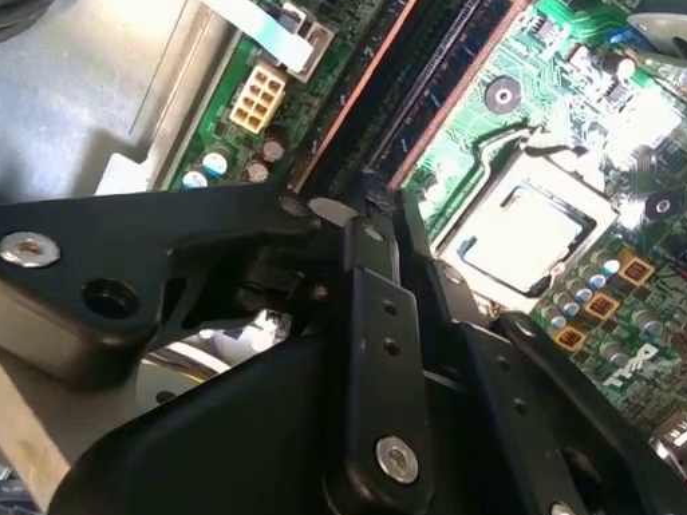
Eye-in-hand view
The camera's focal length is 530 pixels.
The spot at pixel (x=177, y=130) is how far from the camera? 18.5 cm
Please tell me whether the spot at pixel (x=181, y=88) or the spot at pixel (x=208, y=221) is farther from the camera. The spot at pixel (x=181, y=88)
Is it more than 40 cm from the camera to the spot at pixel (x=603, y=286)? No
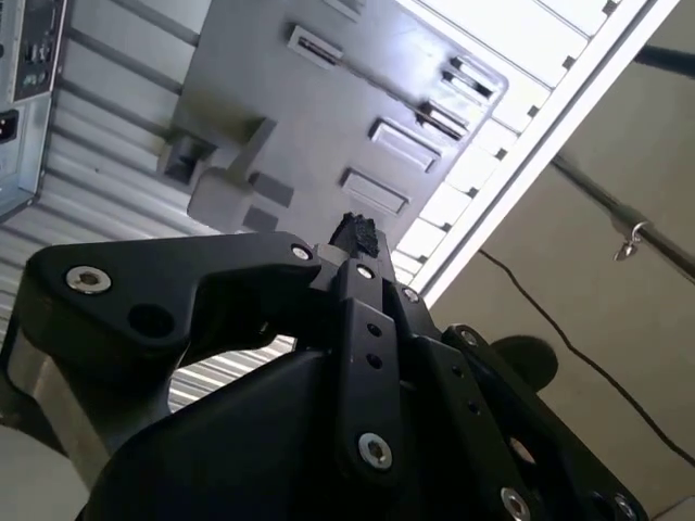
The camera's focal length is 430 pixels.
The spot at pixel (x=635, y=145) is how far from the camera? 115.8 cm
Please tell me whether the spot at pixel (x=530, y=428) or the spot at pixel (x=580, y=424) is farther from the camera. The spot at pixel (x=580, y=424)
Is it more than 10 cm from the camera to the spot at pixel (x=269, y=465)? No
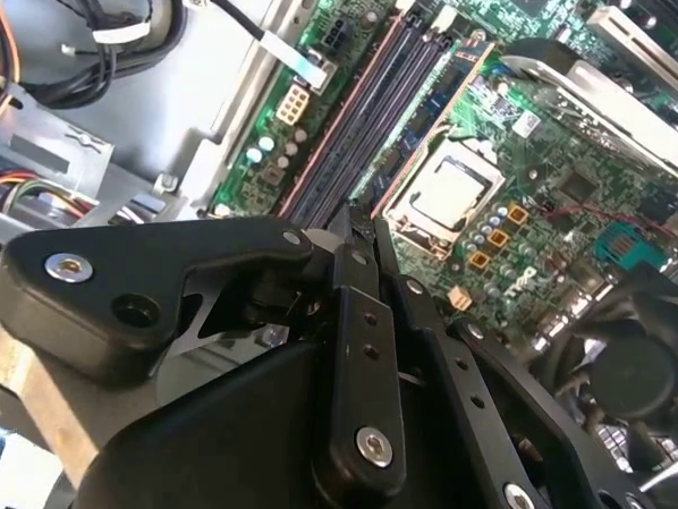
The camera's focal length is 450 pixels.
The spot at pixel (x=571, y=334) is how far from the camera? 26.1 cm
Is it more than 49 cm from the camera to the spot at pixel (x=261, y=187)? No
